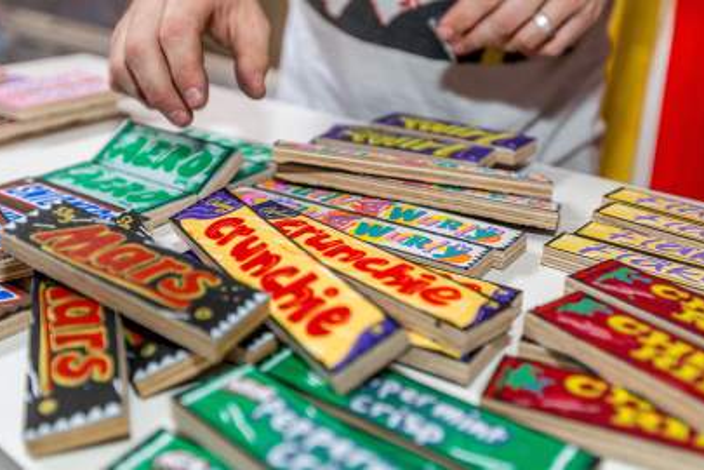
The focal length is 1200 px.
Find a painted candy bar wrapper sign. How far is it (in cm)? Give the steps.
Position in the image: (411, 162)
Edges: (275, 145), (550, 180)
Size in pixels = sqrt((550 - 275)^2 + (180 - 145)^2) = 277 px
Physical size: about 16.2 cm
Distance = focal length * physical size / size in pixels = 1200 * 16.2 / 277 = 70.2 cm
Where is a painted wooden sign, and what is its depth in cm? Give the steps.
Position in the image: (433, 195)
Edges: (280, 171), (558, 216)
Size in pixels = sqrt((558 - 280)^2 + (216 - 171)^2) = 282 px
Physical size: about 16.0 cm
Distance = focal length * physical size / size in pixels = 1200 * 16.0 / 282 = 68.1 cm
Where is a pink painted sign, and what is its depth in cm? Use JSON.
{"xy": [39, 91], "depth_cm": 86.7}
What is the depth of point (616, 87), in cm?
108.1
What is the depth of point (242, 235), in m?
0.609
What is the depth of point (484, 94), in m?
0.901
